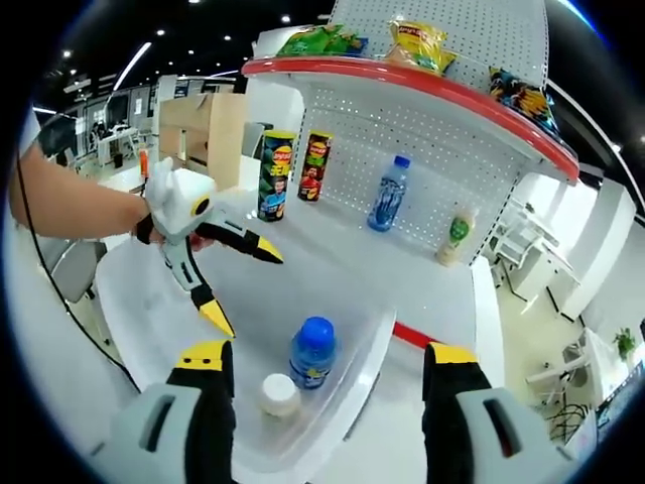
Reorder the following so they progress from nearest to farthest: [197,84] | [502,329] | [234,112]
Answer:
[234,112] → [502,329] → [197,84]

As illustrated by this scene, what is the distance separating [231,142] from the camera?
2.741 ft

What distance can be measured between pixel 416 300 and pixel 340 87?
24.04 inches

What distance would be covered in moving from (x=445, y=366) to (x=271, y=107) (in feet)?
11.253

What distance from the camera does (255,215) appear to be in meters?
0.513

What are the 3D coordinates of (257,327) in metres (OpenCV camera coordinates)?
(-0.161, 0.183, 0.412)

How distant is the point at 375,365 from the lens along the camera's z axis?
7.86 inches

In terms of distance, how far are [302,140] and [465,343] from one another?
74.4cm

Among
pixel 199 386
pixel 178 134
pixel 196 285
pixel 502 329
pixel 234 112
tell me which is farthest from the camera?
pixel 502 329

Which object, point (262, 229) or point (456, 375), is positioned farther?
point (262, 229)

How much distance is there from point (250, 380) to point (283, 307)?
17.0cm

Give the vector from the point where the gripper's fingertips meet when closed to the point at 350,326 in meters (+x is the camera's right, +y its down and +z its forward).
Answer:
(0.018, 0.081, 0.200)

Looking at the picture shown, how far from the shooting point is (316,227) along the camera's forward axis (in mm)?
520

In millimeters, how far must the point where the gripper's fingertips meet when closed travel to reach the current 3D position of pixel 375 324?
155

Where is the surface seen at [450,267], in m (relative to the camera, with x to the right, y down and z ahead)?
(0.323, 0.069, 0.513)

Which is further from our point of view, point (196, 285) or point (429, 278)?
point (429, 278)

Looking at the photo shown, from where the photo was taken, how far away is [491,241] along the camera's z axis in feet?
6.832

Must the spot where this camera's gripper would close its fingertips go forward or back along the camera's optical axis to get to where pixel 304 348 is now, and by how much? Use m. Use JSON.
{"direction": "forward", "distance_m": 0.118}

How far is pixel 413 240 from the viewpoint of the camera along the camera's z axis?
0.586 metres

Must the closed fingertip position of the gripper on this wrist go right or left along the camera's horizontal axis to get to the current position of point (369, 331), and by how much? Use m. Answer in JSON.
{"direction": "right", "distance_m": 0.039}

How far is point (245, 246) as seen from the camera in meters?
0.276

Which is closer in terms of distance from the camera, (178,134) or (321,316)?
(321,316)

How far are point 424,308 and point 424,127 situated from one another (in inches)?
18.15

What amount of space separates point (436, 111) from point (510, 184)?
28.8 centimetres

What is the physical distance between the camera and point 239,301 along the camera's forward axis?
1.412 ft

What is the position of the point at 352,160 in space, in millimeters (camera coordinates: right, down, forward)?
(62, -256, 631)

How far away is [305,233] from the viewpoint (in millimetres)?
487
